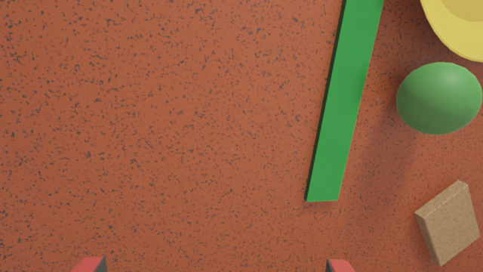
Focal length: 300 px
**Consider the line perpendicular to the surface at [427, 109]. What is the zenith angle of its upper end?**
60 degrees

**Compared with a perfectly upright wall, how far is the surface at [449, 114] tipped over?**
57 degrees

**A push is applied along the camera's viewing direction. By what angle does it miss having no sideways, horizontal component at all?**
25 degrees

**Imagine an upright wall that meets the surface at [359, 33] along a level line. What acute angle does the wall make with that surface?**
90 degrees

